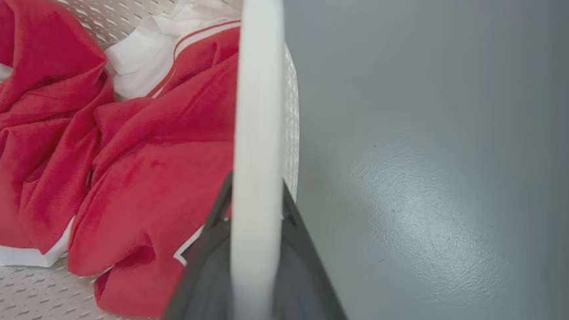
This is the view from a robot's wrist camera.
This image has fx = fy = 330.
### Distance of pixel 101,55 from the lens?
around 20.7cm

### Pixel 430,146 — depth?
around 35.1cm

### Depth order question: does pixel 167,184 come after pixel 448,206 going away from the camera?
nope

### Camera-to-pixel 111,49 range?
around 21.4cm

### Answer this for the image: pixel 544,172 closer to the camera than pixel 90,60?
nope

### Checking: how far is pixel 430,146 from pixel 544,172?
around 10.1cm

